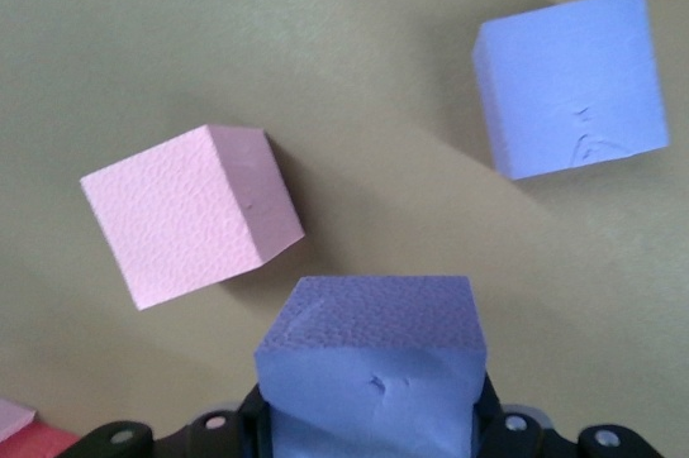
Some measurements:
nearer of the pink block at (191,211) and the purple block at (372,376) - the purple block
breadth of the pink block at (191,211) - 3.2 in
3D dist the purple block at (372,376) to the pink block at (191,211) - 4.6 in
